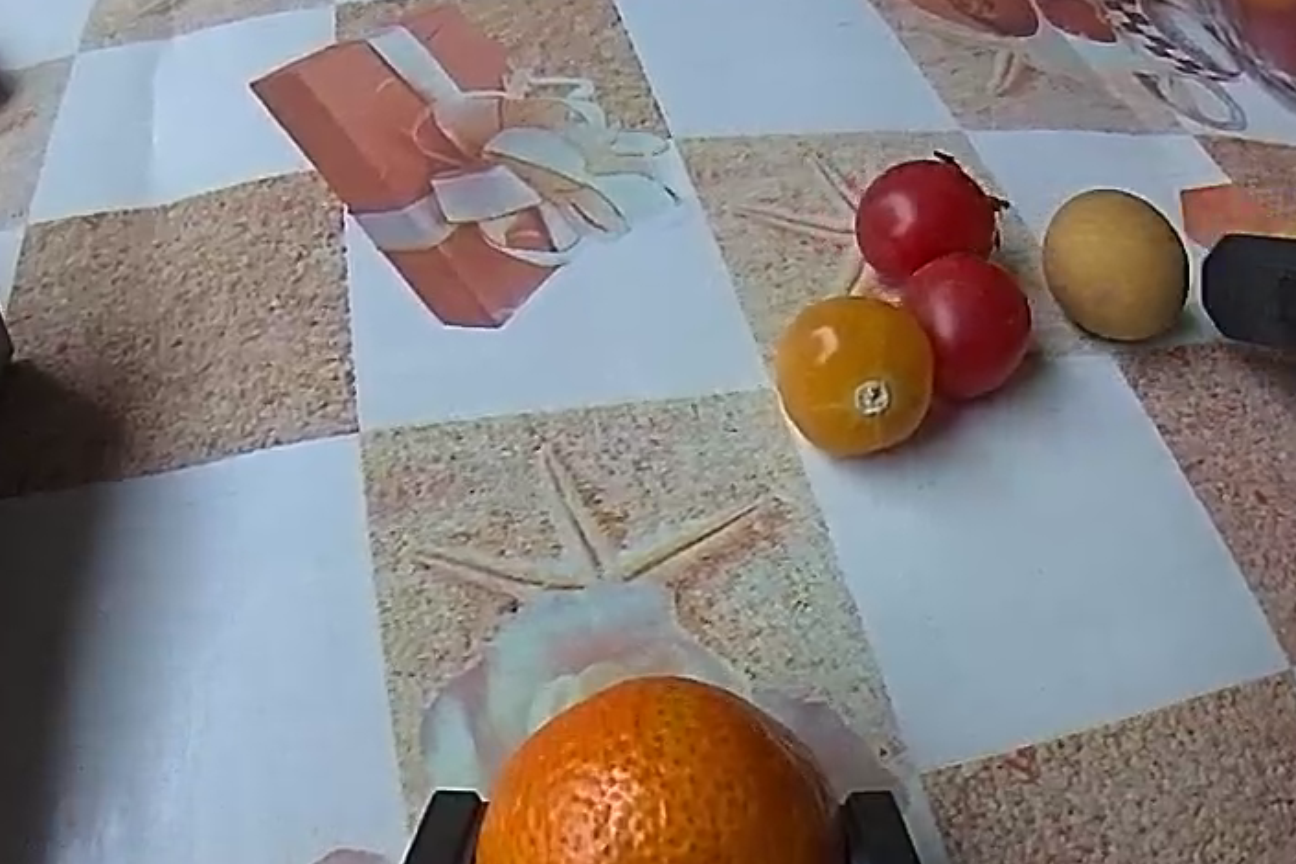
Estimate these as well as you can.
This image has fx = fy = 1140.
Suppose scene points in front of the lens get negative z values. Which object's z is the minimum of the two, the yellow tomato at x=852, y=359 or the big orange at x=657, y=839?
the yellow tomato
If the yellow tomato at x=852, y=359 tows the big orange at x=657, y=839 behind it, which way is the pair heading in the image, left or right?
right
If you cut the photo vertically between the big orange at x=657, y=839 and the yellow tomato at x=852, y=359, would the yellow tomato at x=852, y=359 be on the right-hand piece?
yes
